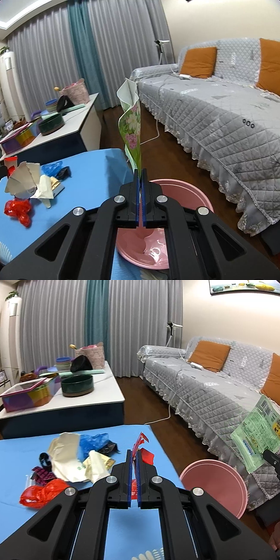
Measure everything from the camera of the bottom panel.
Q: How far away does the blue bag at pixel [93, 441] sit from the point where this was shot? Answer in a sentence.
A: That's 334 mm.
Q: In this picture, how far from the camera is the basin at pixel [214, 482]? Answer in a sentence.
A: It's roughly 406 mm from the lens.
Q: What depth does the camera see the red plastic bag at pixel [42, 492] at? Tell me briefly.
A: Maybe 186 mm.
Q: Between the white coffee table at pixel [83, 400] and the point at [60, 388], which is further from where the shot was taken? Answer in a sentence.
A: The point at [60, 388] is further.
